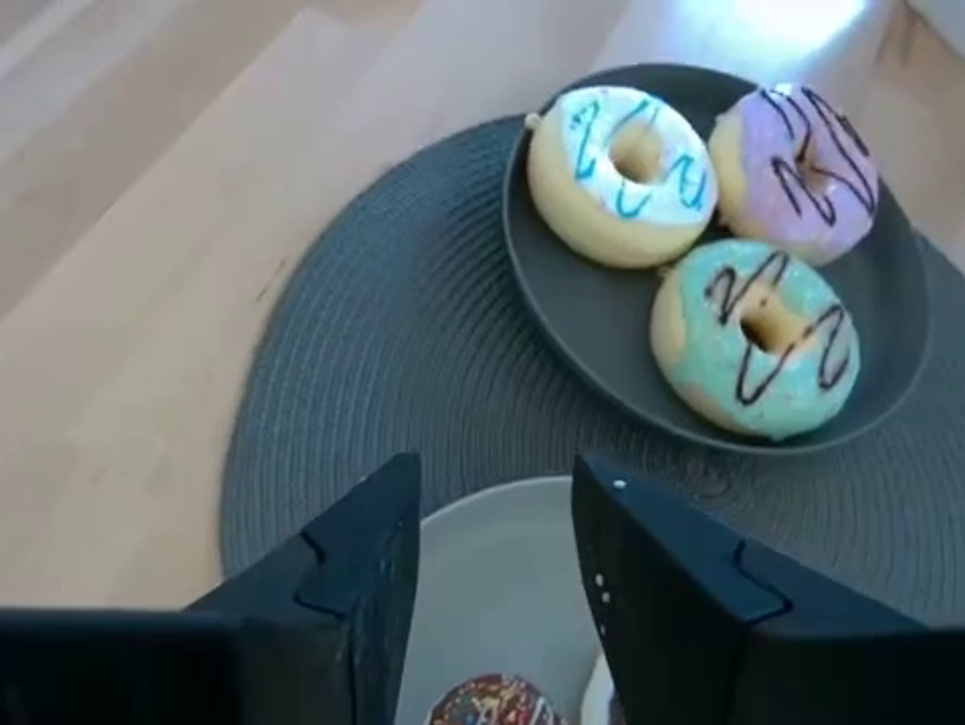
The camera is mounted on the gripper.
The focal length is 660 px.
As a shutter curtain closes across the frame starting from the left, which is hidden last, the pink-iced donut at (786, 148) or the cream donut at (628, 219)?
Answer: the pink-iced donut
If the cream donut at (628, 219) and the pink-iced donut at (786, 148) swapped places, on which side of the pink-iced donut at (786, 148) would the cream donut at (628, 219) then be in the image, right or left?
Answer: right
